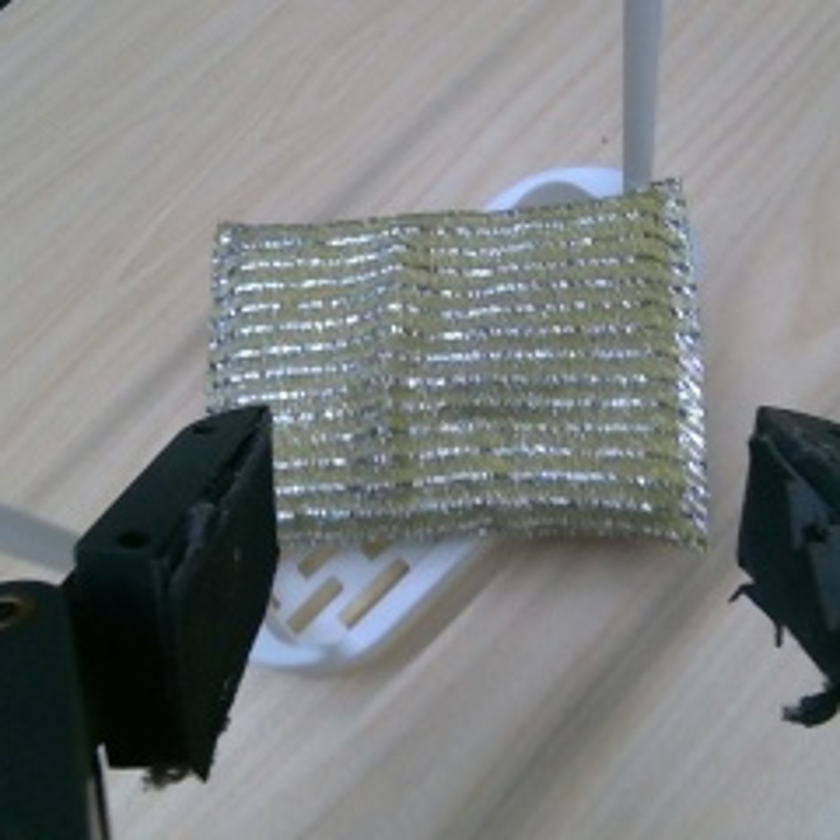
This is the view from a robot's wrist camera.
Need to know how long the glittering cloth is before moving on. Answer: Around 12.1 cm.
Quick check: width of the glittering cloth? Answer: Around 8.0 cm.
